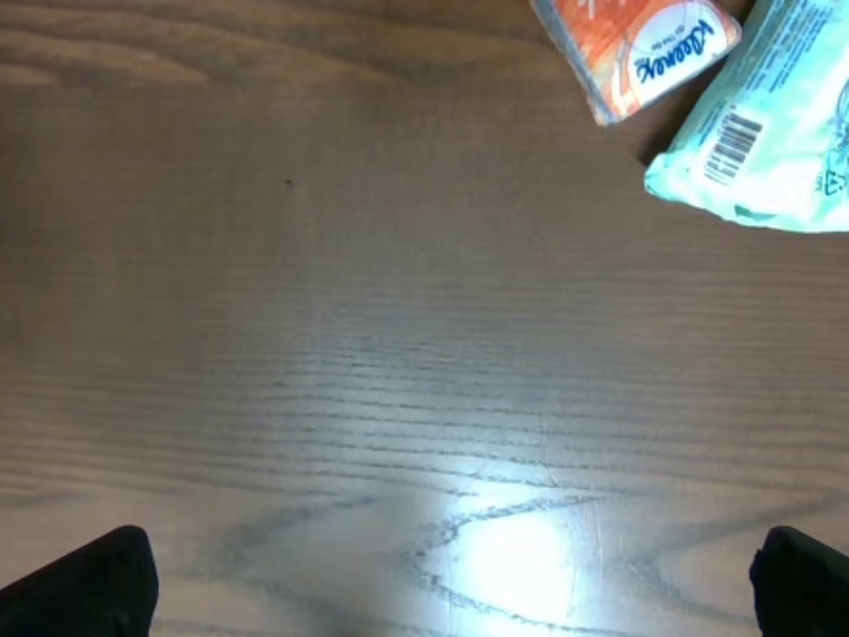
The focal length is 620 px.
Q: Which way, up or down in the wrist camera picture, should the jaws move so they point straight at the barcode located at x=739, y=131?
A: Up.
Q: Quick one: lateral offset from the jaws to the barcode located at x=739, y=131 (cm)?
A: Right: 10.2 cm.
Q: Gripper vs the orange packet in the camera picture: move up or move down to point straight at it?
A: Up.
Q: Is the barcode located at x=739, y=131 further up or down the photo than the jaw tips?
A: Up.
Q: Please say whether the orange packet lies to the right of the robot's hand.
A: Yes.
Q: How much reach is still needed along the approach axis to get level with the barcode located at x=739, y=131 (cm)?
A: 15.7 cm.
